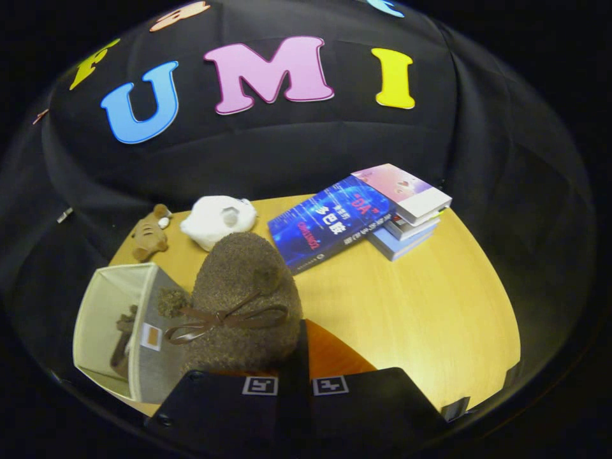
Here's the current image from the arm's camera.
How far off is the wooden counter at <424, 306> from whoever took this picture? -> ~12.9 in.
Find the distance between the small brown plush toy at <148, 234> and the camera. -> ~19.9 in.
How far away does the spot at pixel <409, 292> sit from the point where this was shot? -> ~14.1 in.
